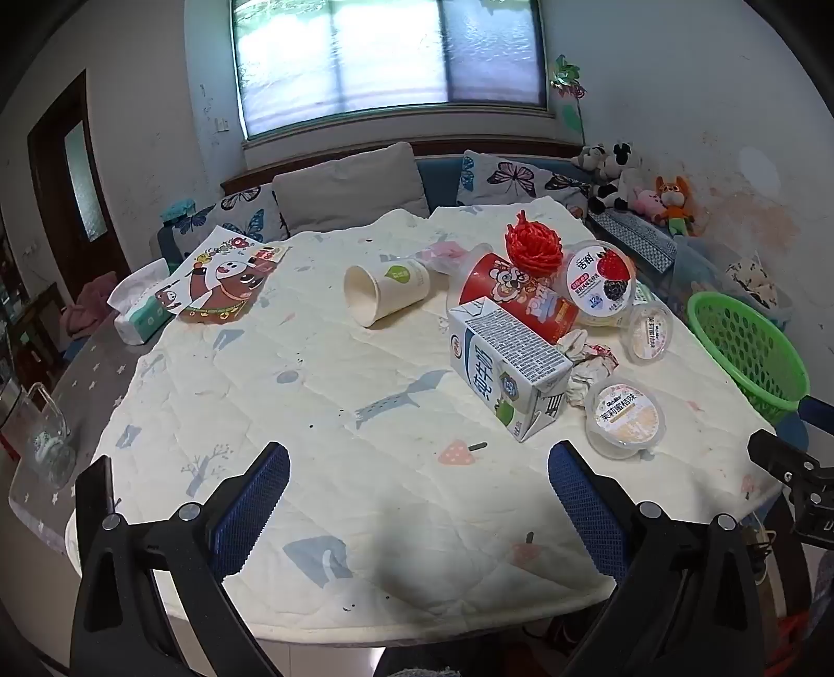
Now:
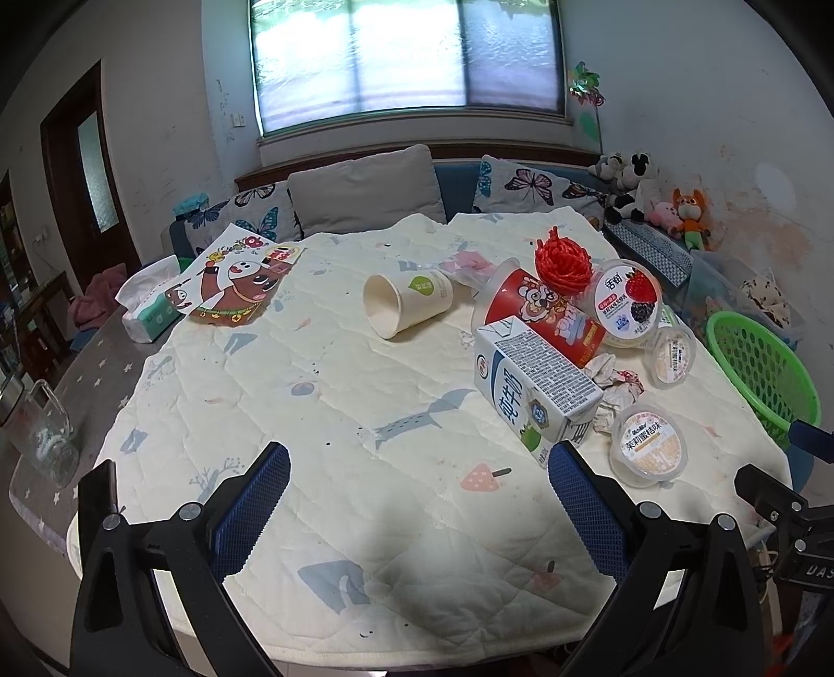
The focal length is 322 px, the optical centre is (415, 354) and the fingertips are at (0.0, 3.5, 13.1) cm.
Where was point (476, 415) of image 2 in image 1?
[452, 394]
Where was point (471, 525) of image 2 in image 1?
[449, 499]
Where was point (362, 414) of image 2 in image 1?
[343, 397]
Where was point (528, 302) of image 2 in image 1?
[499, 283]
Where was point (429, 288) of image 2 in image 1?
[405, 276]
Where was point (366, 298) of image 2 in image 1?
[346, 289]
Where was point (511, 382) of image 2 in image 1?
[483, 358]
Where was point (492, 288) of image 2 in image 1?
[464, 272]
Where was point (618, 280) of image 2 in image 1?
[589, 260]
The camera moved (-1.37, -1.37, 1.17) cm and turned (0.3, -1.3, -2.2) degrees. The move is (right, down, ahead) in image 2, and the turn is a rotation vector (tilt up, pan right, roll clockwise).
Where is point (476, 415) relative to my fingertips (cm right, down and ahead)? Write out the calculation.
Match in image 1: (452, 394)
Lens distortion: small
With the camera's turn undone = (452, 394) rotated by (-0.3, 1.3, 2.2) degrees = (458, 397)
Parallax in x = 458 − 476 = -18 px
Pixels from centre = 458 − 415 = 43 px
Depth = (focal length × move right − pixels from centre × move ahead) ÷ parallax = (322 × (-1.37) − 43 × 1.17) ÷ (-18) = (-441.14 − 50.31) ÷ (-18) = -491.45 ÷ (-18) = 27.3 cm
Right of the camera = (x − centre x) × depth ÷ focal length = (476 − 415) × 27.3 ÷ 322 = 5.2 cm
Down from the camera = (y − centre y) × depth ÷ focal length = (415 − 354) × 27.3 ÷ 322 = 5.2 cm
From the fingertips = (right, down, depth) − fingertips = (5.2, 5.2, 27.3) − (0.0, 3.5, 13.1) = (5.2, 1.7, 14.2) cm
Is that point where the fingertips would close? no
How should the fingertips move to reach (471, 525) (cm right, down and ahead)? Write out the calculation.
Match in image 1: (449, 499)
Lens distortion: too large to triangulate
Depth by eye ≈ 19.3 cm
Right of the camera ≈ 3.7 cm
Down from the camera ≈ 11.6 cm
From the fingertips = (right, down, depth) − fingertips = (3.7, 11.6, 19.3) − (0.0, 3.5, 13.1) = (3.7, 8.1, 6.2) cm
Is that point where the fingertips would close? no
